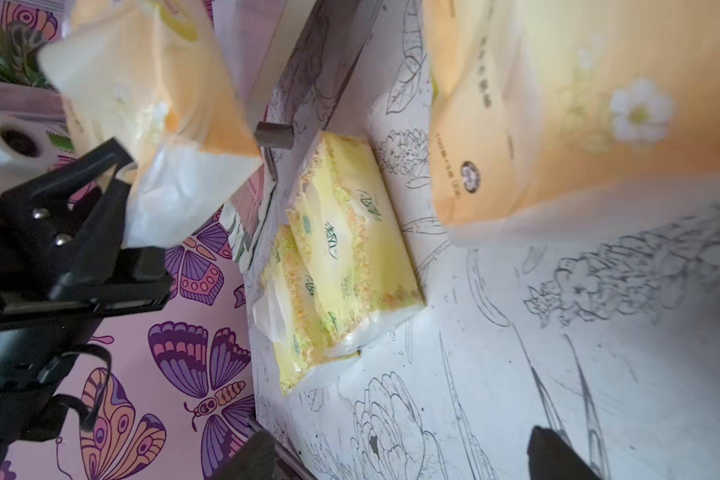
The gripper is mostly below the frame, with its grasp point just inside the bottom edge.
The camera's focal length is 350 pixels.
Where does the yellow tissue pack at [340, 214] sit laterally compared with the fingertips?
left 4.2 cm
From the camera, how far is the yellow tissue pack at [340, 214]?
22.4 cm
